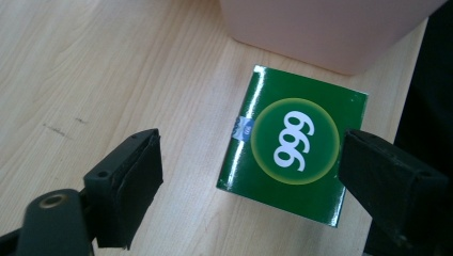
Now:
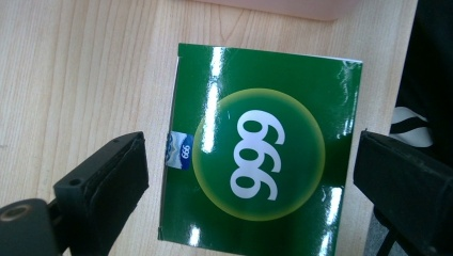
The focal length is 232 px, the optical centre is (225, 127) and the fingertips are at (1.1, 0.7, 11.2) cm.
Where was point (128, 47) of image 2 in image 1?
[198, 68]
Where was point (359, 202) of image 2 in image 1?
[359, 216]
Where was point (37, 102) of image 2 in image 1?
[121, 95]
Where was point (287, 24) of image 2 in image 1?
[317, 72]
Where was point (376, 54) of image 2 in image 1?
[381, 103]
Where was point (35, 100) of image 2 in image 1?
[120, 93]
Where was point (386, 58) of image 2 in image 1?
[388, 107]
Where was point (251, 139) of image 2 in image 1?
[292, 129]
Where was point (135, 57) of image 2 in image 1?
[201, 75]
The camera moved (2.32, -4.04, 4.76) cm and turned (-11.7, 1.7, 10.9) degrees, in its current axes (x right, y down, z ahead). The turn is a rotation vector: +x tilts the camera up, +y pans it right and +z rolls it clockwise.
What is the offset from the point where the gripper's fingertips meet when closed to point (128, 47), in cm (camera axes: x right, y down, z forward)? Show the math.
Same point in image 1: (198, 68)
Lens distortion: small
With the camera's turn undone = (198, 68) rotated by (11.7, -1.7, -10.9) degrees = (172, 21)
Parallax in x = 172 - 128 = 44 px
Pixels from centre = 172 - 225 = -53 px
Depth = (focal length * move right - pixels from centre * move ahead) / parallax = (232 * 2.32 - (-53) * 4.76) / 44 = (538.24 - (-252.28)) / 44 = 790.52 / 44 = 18.0 cm
Right of the camera = (x - centre x) * depth / focal length = (128 - 225) * 18.0 / 232 = -7.5 cm
Down from the camera = (y - centre y) * depth / focal length = (47 - 127) * 18.0 / 232 = -6.2 cm
From the fingertips = (right, down, depth) - fingertips = (-7.5, -6.2, 18.0) - (1.1, 0.7, 11.2) = (-8.6, -6.9, 6.8) cm
If I closed now, would that point be between the fingertips? no
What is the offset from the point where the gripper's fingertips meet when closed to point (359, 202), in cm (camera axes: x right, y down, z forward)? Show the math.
Same point in image 1: (359, 216)
Lens distortion: small
With the camera's turn undone = (359, 216) rotated by (11.7, -1.7, -10.9) degrees = (354, 140)
Parallax in y = 140 - 202 = -62 px
Pixels from centre = 140 - 127 = 13 px
Depth = (focal length * move down - pixels from centre * move ahead) / parallax = (232 * (-4.04) - 13 * 4.76) / (-62) = (-937.28 - 61.88) / (-62) = -999.16 / (-62) = 16.1 cm
Right of the camera = (x - centre x) * depth / focal length = (359 - 225) * 16.1 / 232 = 9.3 cm
Down from the camera = (y - centre y) * depth / focal length = (202 - 127) * 16.1 / 232 = 5.2 cm
From the fingertips = (right, down, depth) - fingertips = (9.3, 5.2, 16.1) - (1.1, 0.7, 11.2) = (8.2, 4.5, 4.9) cm
If I closed now, would that point be between the fingertips? no
